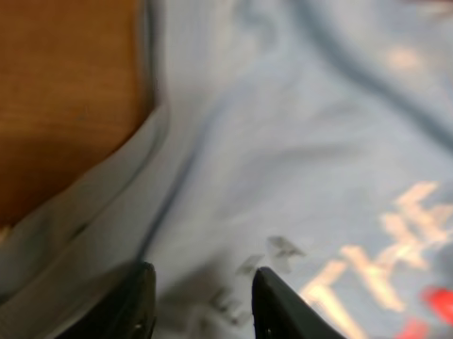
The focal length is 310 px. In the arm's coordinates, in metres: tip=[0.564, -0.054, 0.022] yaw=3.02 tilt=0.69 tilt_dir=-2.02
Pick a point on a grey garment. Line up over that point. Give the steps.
Grey garment: at (297, 130)
Spot straight below the gripper: (189, 270)
Offset right in the picture ≈ 0.050 m
Offset up in the picture ≈ 0.061 m
Picture right, in the arm's axes = (cos(yaw), sin(yaw)) = (cos(3.02), sin(3.02)) = (-0.993, 0.121)
Picture up, in the arm's axes = (-sin(yaw), cos(yaw)) = (-0.121, -0.993)
Move = offset right × picture right + offset up × picture up = 0.050 × (-0.993, 0.121) + 0.061 × (-0.121, -0.993) = (-0.057, -0.055) m
Goal = tip + move = (0.564, -0.054) + (-0.057, -0.055) = (0.507, -0.109) m
Length of the move = √((-0.057)² + (-0.055)²) = 0.079 m
Lined up already (within 0.02 m)? 0.079 ≥ 0.02, so no
